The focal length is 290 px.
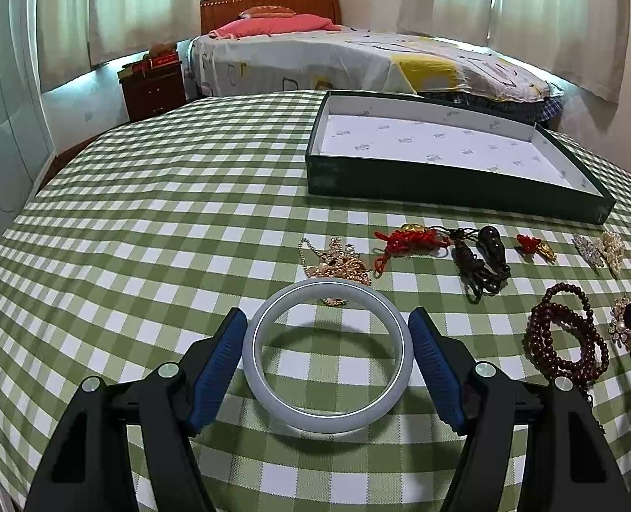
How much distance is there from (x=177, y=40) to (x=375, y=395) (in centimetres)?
247.6

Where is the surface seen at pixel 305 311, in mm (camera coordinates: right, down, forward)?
(-5, 30, 155)

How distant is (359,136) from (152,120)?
37.9 centimetres

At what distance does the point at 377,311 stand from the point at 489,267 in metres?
0.104

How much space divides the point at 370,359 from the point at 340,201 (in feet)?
0.424

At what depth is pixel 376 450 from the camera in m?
0.101

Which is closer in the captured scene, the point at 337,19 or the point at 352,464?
the point at 352,464

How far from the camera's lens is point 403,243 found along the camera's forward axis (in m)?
0.178

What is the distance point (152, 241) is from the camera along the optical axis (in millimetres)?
195

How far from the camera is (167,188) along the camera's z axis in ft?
0.806

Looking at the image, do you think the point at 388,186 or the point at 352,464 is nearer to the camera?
the point at 352,464

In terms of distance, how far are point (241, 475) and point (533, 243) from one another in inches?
9.15

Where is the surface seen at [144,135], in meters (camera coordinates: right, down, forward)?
(-0.273, -0.184, 0.368)

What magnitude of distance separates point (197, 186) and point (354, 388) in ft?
0.706

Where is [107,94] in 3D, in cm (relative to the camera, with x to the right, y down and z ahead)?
(-167.6, -123.6, 156.3)

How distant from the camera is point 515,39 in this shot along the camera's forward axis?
1.008m

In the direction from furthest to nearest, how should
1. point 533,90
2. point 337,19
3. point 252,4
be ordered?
1. point 337,19
2. point 252,4
3. point 533,90

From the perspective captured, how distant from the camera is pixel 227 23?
1.700 m

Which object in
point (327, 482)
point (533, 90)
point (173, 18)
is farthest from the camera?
point (173, 18)

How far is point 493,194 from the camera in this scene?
0.203 m

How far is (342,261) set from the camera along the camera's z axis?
176mm

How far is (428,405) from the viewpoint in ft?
0.375

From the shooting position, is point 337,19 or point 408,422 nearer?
point 408,422
